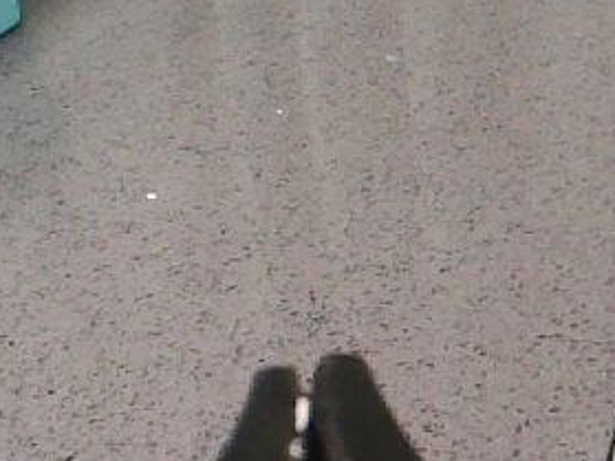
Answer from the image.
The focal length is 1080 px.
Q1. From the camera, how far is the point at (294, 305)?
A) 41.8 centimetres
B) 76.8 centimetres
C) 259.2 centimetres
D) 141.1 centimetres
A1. A

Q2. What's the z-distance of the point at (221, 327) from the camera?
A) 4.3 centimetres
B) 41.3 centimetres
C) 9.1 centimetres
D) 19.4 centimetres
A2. B

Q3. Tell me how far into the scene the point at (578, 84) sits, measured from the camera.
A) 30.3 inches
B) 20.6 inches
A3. B

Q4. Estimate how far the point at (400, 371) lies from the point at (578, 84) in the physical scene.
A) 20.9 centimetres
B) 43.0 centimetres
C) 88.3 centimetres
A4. A

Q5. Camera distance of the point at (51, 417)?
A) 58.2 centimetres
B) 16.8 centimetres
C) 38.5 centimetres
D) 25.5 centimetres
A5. C

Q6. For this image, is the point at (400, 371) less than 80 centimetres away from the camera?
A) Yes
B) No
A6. A

